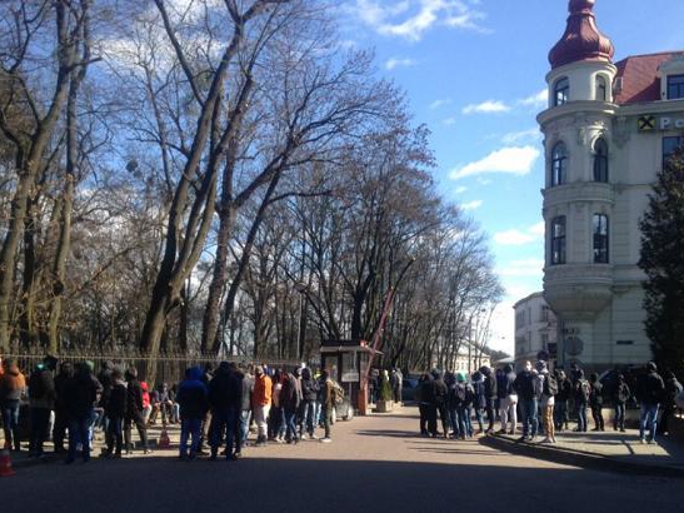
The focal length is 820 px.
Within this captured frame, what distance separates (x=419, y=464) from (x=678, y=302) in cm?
1957

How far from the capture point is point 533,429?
18.6m

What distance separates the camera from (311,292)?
1804 inches

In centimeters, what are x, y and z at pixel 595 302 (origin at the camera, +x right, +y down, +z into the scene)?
(1155, 208, 3749)

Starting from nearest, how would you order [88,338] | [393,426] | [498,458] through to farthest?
[498,458], [393,426], [88,338]

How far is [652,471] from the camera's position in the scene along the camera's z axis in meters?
14.2

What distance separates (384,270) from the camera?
49342mm

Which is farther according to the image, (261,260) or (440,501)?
(261,260)

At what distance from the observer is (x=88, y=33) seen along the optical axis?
941 inches

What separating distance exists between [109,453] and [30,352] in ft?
14.3

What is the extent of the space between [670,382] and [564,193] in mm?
19622

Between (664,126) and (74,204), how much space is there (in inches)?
1053

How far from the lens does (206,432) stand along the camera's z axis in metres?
17.4

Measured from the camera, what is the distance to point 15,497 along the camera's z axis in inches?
409

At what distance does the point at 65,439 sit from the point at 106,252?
2533cm

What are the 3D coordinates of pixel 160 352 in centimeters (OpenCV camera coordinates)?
(-548, 289, 2494)

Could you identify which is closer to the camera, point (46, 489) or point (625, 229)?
point (46, 489)

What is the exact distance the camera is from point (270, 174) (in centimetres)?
2849

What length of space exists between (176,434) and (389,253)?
27.7 m

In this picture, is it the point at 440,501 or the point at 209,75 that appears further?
the point at 209,75

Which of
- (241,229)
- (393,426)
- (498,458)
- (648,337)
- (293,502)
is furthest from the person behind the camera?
(241,229)

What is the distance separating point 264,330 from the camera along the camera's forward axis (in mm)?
63223

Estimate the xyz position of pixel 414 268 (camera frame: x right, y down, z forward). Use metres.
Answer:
(4.93, 0.81, 56.06)
